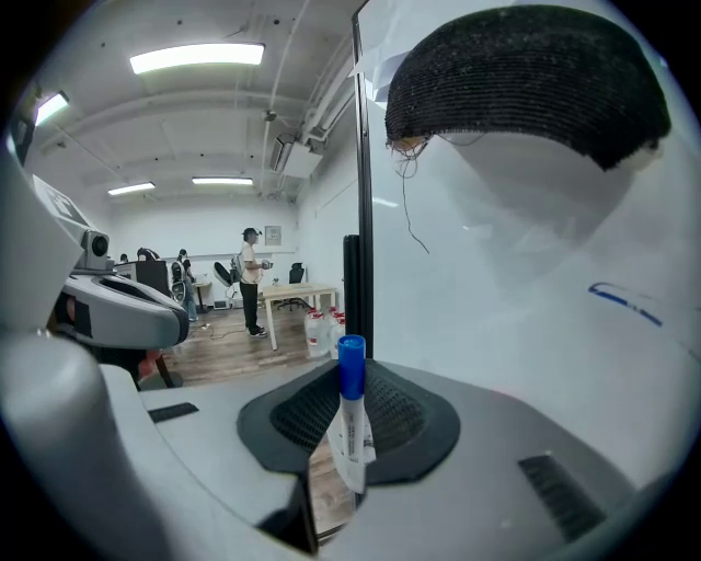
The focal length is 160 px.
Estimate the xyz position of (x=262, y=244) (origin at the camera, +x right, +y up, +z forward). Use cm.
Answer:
(-237.9, 88.0, 400.9)

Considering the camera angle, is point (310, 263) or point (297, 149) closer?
point (297, 149)

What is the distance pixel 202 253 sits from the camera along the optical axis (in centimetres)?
339.0

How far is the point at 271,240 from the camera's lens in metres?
4.104

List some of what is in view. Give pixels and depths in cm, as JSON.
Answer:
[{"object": "marker", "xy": [351, 430], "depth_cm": 9.7}]

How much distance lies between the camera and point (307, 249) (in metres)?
3.815

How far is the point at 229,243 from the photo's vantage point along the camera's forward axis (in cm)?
369.1

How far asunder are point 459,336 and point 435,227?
0.071m

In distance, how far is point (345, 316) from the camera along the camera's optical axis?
0.629 feet

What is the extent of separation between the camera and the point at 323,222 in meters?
2.863

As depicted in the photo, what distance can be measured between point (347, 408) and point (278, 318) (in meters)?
3.674

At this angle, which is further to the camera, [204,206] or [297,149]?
[204,206]

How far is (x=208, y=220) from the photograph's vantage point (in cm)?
336.8

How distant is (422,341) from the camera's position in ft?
0.368

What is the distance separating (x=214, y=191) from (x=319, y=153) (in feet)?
10.571

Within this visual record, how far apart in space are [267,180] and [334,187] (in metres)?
2.331

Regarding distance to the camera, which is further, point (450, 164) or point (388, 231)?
point (388, 231)

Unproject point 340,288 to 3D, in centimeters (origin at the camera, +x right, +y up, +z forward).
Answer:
(-18.6, -15.8, 247.1)
